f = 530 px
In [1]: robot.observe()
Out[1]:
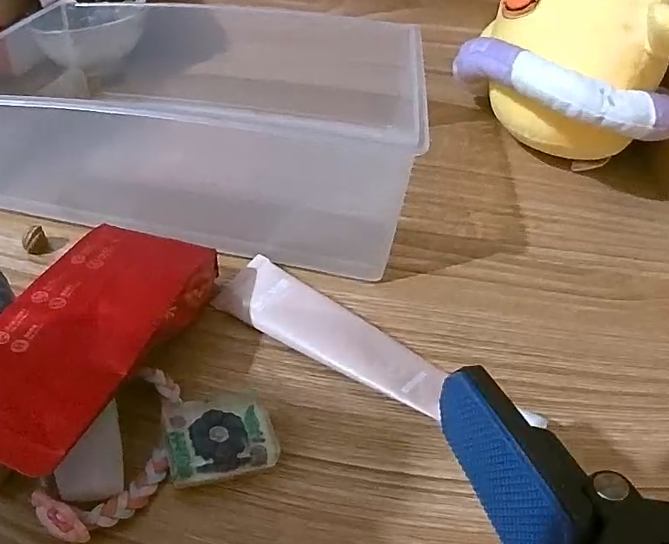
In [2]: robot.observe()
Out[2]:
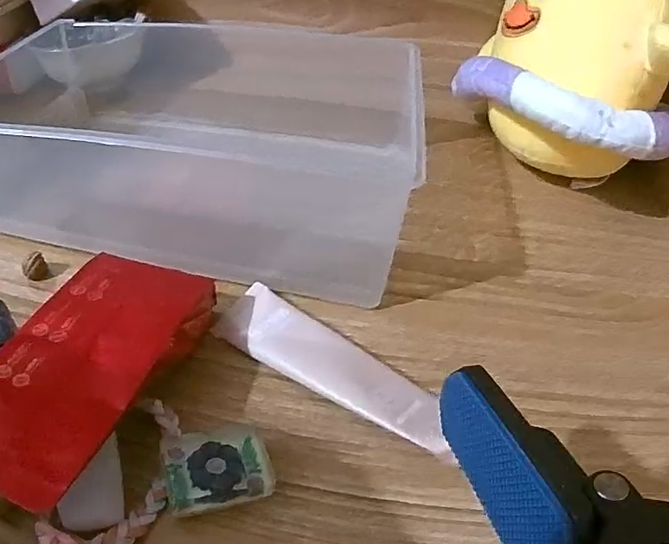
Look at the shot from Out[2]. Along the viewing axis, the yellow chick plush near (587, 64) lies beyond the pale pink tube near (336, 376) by 6 cm.
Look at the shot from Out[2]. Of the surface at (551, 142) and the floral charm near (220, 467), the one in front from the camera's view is the floral charm near (220, 467).
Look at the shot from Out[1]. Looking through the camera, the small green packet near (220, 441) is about 16 cm away.
